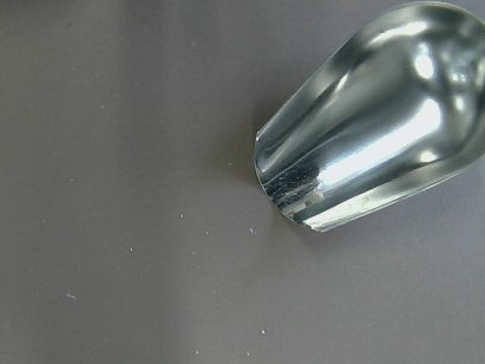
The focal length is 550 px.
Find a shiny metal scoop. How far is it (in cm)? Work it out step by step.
Location: (408, 103)
Edges: (404, 6), (479, 156)
Size in pixels = √((479 - 404)² + (156 - 6)²) = 168 px
Real size ≈ 9.3 cm
Distance = focal length · real size / size in pixels = 550 · 9.3 / 168 = 30.4 cm
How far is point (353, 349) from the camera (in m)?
0.337
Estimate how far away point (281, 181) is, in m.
0.326
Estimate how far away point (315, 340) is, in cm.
33.7
